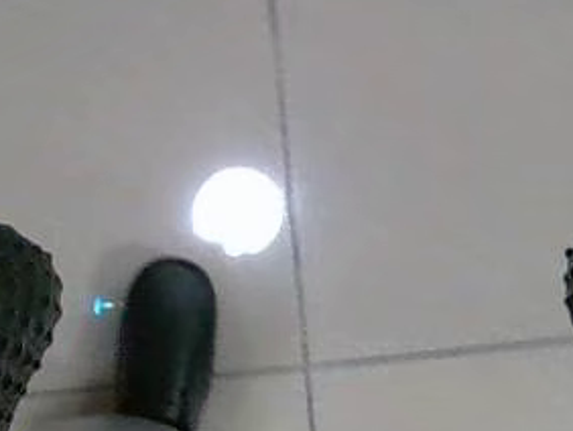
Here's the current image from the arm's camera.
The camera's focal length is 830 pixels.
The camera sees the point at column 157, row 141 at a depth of 61.0 centimeters.
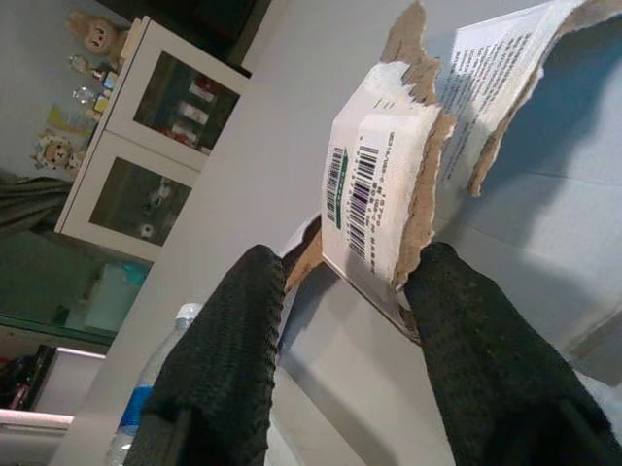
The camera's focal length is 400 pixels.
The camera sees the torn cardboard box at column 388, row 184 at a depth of 9.8 centimeters.
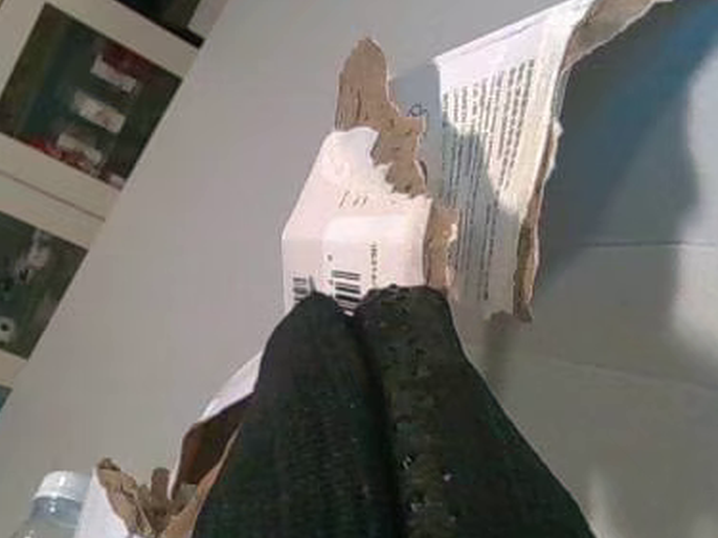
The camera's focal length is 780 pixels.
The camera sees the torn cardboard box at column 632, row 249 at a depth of 16.1 centimeters.
